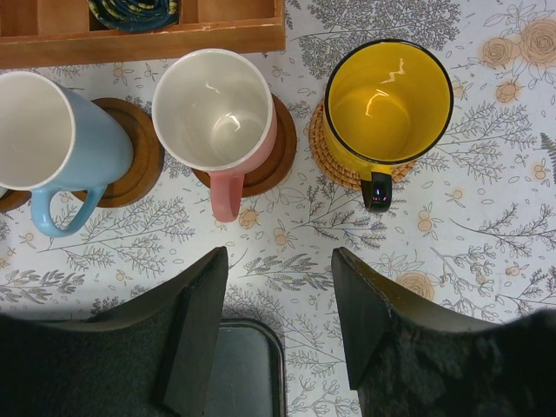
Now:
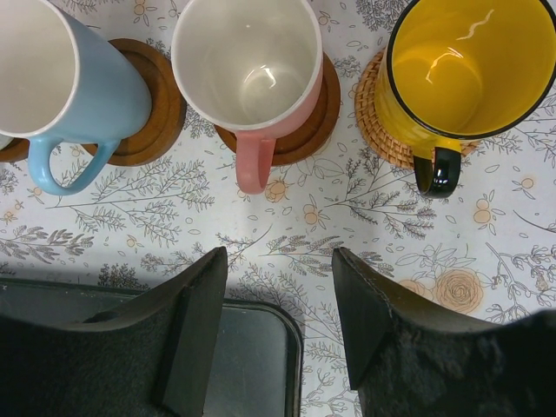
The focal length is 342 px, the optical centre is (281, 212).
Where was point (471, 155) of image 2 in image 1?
[409, 174]
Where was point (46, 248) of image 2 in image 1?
[39, 289]
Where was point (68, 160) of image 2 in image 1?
[58, 206]
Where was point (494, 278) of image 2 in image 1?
[441, 277]
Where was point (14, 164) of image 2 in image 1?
[6, 214]
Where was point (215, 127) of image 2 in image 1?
[190, 168]
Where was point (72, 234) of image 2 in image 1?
[64, 274]
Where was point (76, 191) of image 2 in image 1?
[70, 233]
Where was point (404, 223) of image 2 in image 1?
[361, 237]
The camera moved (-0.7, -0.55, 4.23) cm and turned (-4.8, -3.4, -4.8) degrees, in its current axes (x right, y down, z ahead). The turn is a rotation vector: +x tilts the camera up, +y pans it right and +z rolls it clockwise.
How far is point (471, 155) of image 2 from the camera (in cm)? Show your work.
Same point in image 1: (409, 174)
Lens distortion: small
Corrected for the turn = (409, 174) rotated by (4.8, 3.4, 4.8) degrees = (438, 156)
Parallax in x = 438 − 471 = -33 px
Pixels from centre = 438 − 281 = 157 px
Depth = (focal length × move right − pixels from centre × move ahead) ÷ parallax = (342 × (-0.7) − 157 × 4.23) ÷ (-33) = (-239.4 − 664.11) ÷ (-33) = -903.51 ÷ (-33) = 27.4 cm
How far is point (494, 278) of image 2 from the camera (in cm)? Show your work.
Same point in image 1: (441, 277)
Lens distortion: small
Corrected for the turn = (441, 277) rotated by (4.8, 3.4, 4.8) degrees = (459, 263)
Parallax in x = 459 − 494 = -35 px
Pixels from centre = 459 − 281 = 178 px
Depth = (focal length × move right − pixels from centre × move ahead) ÷ parallax = (342 × (-0.7) − 178 × 4.23) ÷ (-35) = (-239.4 − 752.94) ÷ (-35) = -992.34 ÷ (-35) = 28.4 cm
